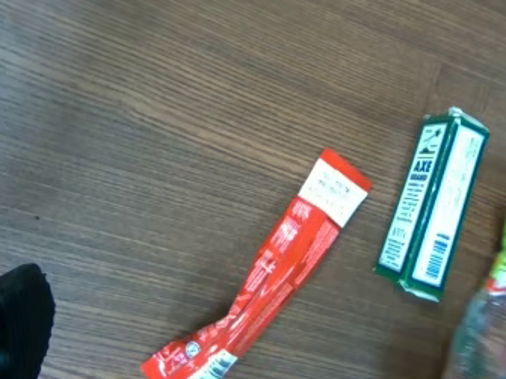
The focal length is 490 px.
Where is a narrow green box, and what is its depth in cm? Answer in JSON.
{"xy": [414, 258], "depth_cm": 25.3}
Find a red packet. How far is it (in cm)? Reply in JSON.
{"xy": [194, 360], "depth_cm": 23.8}
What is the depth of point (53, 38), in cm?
24.6
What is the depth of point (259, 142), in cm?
26.8
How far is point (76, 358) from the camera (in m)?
0.23
